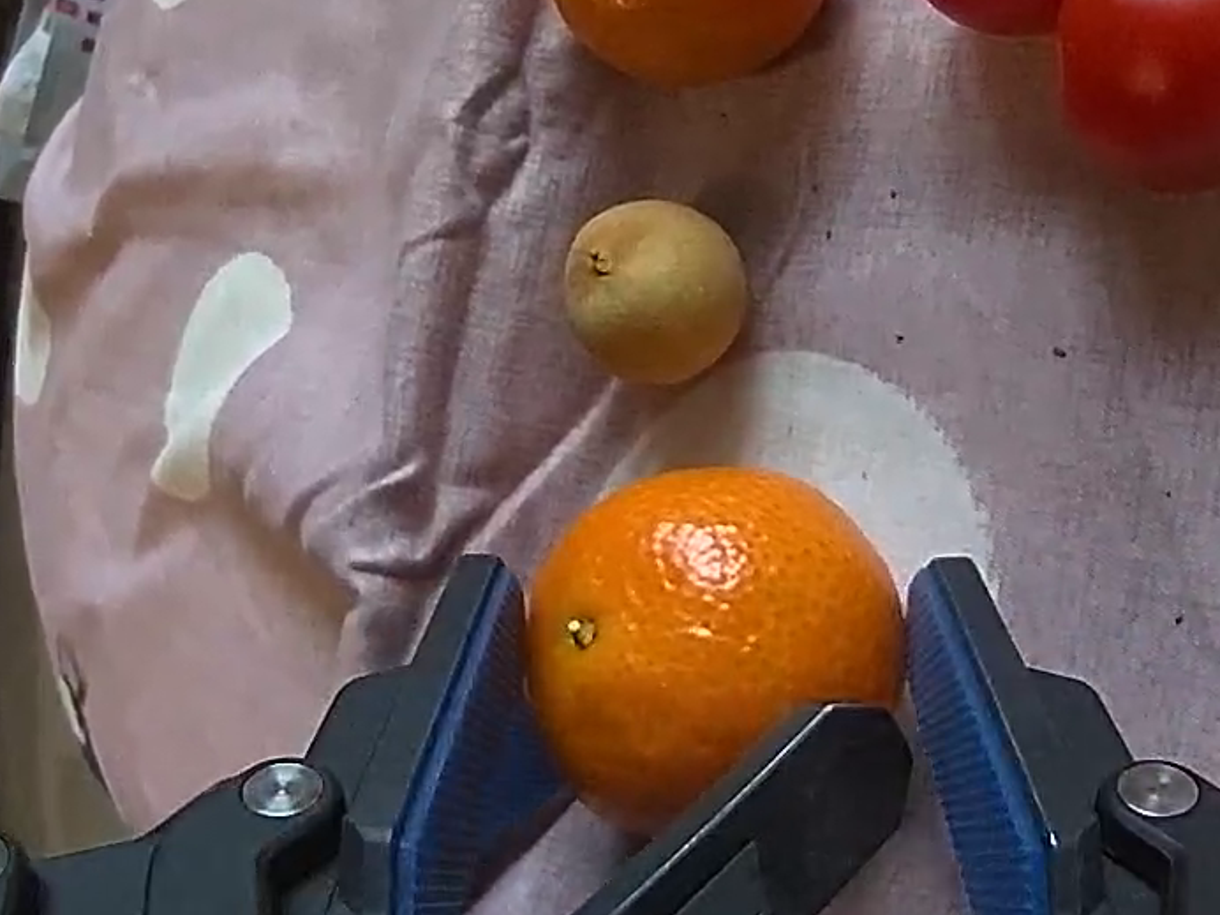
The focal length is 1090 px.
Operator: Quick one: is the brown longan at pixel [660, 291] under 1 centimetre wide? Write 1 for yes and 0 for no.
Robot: 0
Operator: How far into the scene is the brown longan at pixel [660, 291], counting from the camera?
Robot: 0.140 metres
